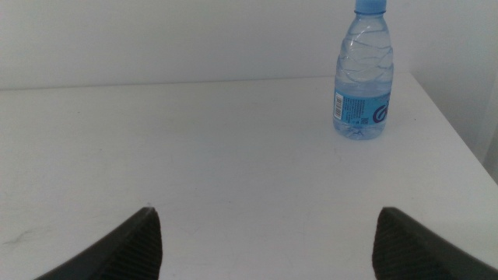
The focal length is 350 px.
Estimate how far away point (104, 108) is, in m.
0.573
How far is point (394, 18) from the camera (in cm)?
56.0
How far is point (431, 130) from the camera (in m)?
0.451
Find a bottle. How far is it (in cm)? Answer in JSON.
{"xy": [363, 73], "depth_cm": 39.7}
